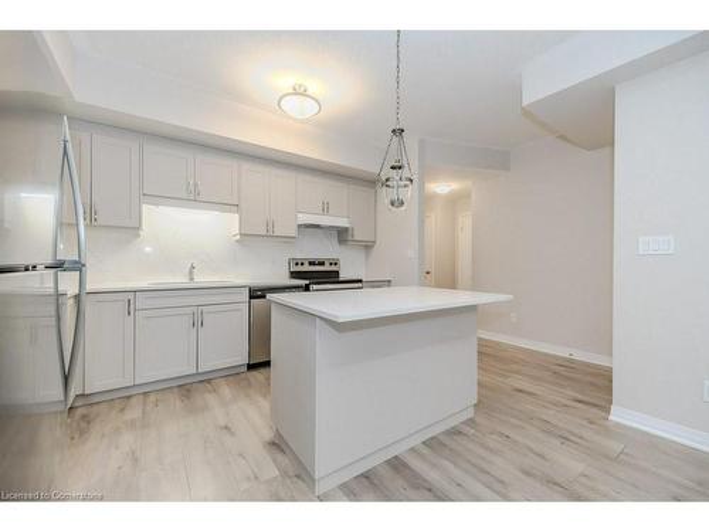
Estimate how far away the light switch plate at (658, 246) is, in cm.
207.0
